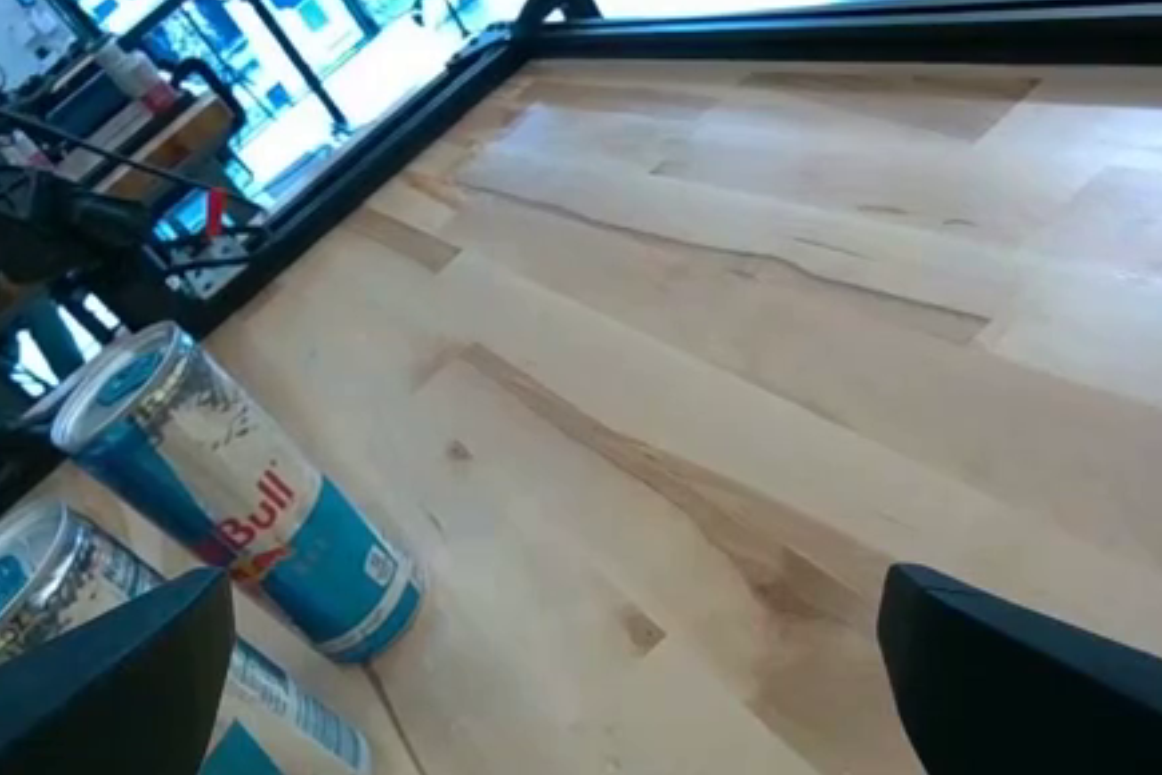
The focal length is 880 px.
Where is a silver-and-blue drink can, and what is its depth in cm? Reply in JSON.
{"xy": [164, 428], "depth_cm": 25.6}
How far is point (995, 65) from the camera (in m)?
0.374
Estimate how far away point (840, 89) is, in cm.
42.8
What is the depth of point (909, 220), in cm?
33.4
